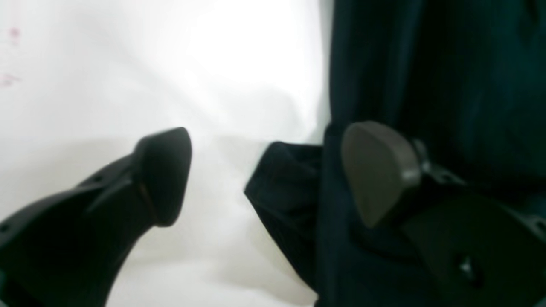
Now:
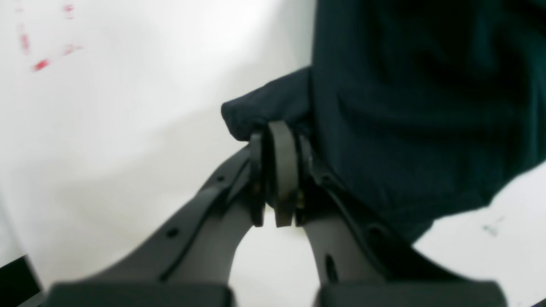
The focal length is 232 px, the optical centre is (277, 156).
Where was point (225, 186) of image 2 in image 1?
on the gripper
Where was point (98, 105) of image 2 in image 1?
[28, 149]
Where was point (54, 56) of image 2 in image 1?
out of view
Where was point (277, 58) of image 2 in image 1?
[258, 126]
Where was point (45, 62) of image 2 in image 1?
out of view
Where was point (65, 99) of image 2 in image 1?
out of view
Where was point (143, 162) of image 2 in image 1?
hidden
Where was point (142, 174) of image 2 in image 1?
hidden
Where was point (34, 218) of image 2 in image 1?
out of view
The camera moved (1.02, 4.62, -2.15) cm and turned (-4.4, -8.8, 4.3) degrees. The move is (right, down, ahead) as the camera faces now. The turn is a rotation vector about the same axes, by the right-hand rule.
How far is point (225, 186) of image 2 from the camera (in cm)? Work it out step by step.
In image 1: it moves with the camera, so can't triangulate
Depth ≈ 8.0 cm
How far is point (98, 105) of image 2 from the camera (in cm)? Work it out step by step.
In image 1: (28, 149)
Lens distortion: too large to triangulate
Depth ≈ 24.1 cm
